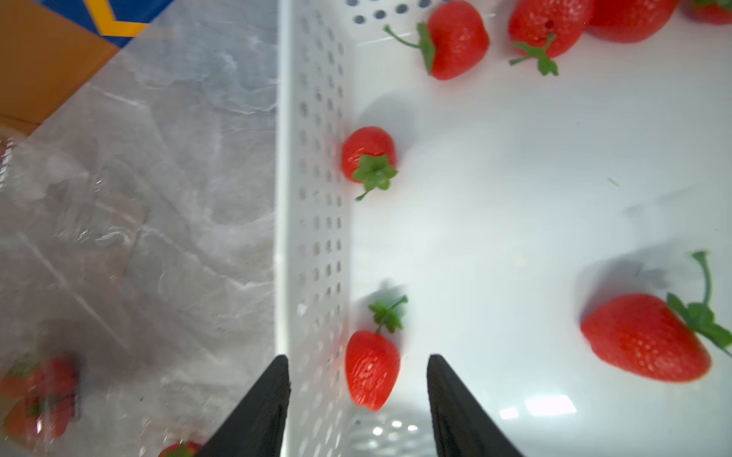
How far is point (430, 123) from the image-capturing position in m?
0.184

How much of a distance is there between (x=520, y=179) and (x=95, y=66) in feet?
1.647

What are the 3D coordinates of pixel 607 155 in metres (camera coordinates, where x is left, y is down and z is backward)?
(-0.148, -0.037, -0.152)

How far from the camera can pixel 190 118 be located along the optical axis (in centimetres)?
26.4

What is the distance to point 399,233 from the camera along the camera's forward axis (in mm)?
191

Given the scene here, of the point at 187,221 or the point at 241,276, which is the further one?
the point at 187,221

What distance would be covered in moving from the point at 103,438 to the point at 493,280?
0.472 meters

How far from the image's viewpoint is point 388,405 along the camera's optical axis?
194mm

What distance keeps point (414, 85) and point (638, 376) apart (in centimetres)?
21.8

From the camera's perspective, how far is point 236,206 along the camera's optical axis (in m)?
0.244

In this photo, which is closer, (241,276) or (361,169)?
(361,169)

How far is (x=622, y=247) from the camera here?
15.0cm

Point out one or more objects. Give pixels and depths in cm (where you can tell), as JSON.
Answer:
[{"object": "strawberry", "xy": [371, 369], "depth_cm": 16.4}, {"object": "white basket", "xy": [313, 238]}]

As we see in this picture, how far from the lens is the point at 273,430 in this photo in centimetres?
8.0

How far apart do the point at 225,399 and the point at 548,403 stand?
269 millimetres

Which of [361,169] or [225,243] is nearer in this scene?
[361,169]

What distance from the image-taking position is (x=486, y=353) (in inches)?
6.81

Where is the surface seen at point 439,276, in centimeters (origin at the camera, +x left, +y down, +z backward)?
(-5.8, 3.5, -18.2)
